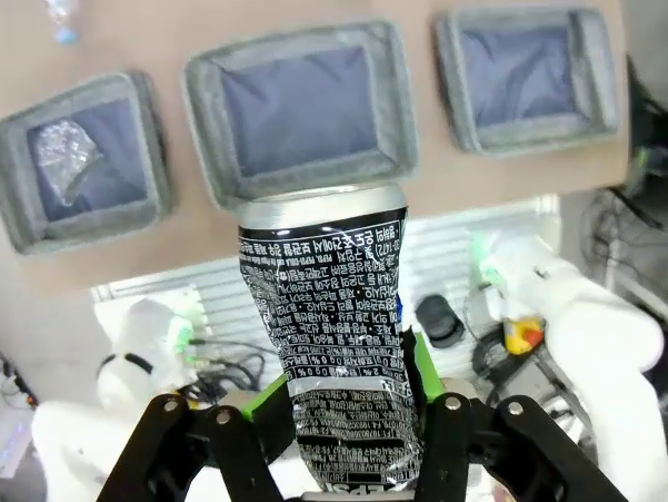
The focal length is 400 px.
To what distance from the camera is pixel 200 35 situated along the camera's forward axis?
1.625 ft

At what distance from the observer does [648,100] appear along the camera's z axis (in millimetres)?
1153

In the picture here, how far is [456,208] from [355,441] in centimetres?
57.7

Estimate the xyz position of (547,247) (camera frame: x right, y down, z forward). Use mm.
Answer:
(447, -7, 766)

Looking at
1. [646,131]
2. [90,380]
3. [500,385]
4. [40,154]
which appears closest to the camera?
[40,154]

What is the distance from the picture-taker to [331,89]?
0.547m

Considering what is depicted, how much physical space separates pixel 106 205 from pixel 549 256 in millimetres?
806

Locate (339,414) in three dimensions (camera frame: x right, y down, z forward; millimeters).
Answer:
(2, 51, 119)

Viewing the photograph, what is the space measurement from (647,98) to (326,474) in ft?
5.689

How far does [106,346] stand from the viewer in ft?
5.607

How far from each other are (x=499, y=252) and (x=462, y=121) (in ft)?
1.217

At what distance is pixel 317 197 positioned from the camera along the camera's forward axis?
10.8 centimetres

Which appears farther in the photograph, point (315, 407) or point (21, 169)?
point (21, 169)

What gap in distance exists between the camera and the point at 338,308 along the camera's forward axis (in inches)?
4.34

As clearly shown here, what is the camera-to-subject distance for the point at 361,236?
0.347 feet

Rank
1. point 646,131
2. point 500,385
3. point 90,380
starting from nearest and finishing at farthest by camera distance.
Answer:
1. point 500,385
2. point 646,131
3. point 90,380

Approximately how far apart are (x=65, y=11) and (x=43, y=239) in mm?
368

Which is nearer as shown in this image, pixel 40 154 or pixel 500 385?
pixel 40 154

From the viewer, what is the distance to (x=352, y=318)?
0.111m

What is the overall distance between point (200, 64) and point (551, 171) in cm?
59.9

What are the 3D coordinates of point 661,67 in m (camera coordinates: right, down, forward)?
(1.737, -0.978, 1.453)

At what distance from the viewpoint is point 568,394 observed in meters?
0.919

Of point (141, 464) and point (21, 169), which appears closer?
point (141, 464)
